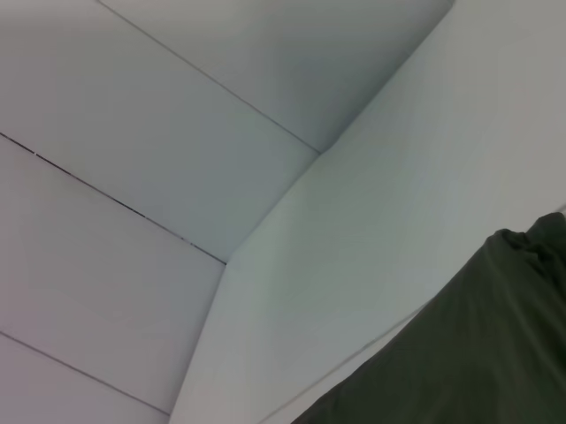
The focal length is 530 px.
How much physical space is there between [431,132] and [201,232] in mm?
675

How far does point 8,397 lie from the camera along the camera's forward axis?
2.872 feet

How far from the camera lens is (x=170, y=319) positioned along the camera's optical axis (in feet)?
3.637

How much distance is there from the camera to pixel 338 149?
976 millimetres

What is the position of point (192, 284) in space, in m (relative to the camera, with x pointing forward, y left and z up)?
(1.180, 0.212, -0.157)

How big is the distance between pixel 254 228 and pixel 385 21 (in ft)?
1.699

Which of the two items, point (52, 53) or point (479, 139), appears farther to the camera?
point (52, 53)

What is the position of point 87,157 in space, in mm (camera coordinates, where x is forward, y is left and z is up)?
(1093, 406, 114)

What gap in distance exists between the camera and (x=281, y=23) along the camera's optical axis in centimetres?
90.5

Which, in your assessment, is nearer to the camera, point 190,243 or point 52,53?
point 52,53

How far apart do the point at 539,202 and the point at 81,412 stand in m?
0.826

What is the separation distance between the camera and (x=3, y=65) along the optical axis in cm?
98.4

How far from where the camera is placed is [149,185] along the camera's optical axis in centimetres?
112.7

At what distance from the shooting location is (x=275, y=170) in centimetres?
109.0

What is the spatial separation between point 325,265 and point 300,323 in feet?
0.286

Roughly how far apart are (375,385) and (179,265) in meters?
0.789

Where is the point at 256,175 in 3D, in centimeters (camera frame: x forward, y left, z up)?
(110.1, 6.5, 7.9)

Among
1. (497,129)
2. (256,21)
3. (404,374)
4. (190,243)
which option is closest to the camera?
(404,374)

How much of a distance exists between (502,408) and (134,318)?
0.866m

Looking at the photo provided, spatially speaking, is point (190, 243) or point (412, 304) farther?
point (190, 243)

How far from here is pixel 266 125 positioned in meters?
1.026

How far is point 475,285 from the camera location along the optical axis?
371 mm

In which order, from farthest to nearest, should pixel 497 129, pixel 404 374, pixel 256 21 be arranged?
pixel 256 21
pixel 497 129
pixel 404 374
